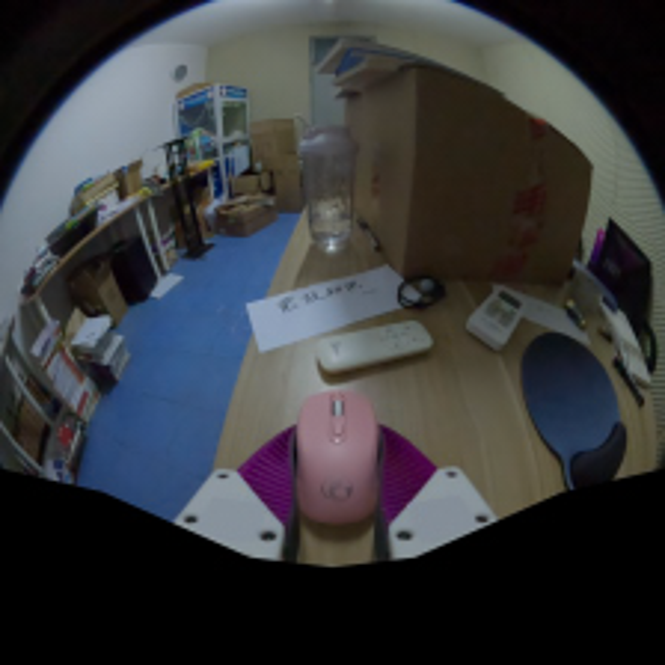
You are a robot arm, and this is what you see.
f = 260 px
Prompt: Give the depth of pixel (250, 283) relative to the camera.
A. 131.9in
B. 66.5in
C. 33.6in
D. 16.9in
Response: B. 66.5in

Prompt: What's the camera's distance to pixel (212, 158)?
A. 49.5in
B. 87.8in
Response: B. 87.8in

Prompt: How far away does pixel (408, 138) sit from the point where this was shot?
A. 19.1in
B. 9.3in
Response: B. 9.3in

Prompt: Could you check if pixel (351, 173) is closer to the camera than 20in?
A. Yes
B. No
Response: A. Yes

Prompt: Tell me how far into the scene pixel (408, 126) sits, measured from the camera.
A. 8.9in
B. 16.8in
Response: A. 8.9in

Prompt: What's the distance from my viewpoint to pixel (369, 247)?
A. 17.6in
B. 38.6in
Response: A. 17.6in

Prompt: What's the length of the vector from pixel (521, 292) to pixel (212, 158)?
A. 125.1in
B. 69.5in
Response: A. 125.1in

